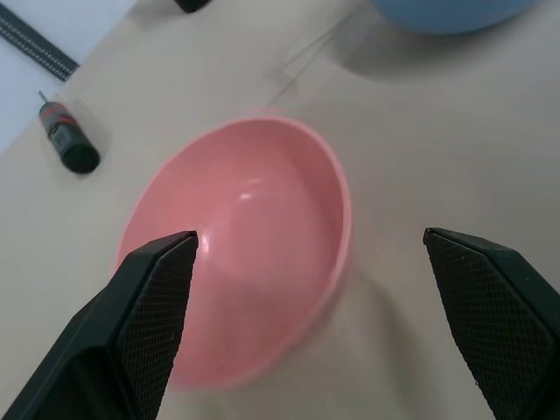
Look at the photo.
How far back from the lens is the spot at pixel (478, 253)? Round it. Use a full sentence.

Relative to the camera, the spot at pixel (478, 253) sits at a depth of 8 centimetres.

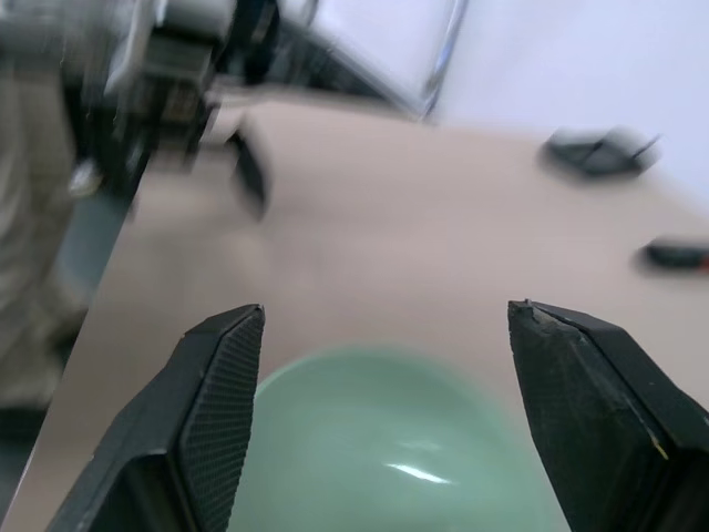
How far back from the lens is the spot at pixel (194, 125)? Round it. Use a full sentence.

Relative to the camera, the spot at pixel (194, 125) sits at a depth of 26 centimetres.

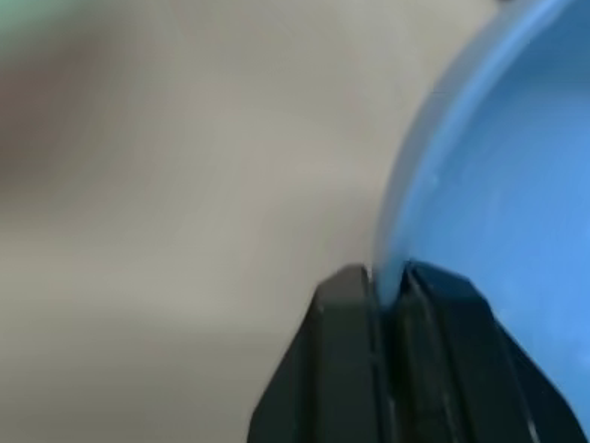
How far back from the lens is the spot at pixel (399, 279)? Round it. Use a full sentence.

Relative to the camera, the spot at pixel (399, 279) sits at a depth of 8 centimetres.

